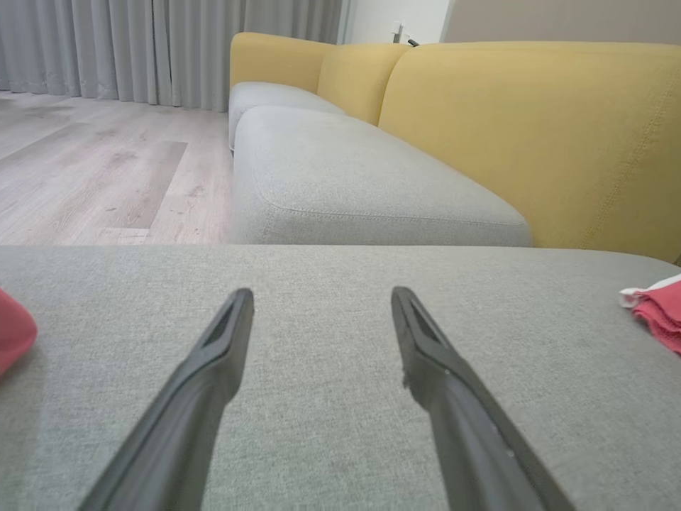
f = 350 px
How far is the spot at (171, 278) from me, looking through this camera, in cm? 26.1 cm
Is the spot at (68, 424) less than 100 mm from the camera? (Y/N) N
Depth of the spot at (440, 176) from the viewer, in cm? 77.8 cm
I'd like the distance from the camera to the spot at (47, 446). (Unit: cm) 13.2 cm
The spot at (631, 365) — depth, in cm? 25.0 cm
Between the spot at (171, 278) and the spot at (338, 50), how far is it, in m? 2.289 m
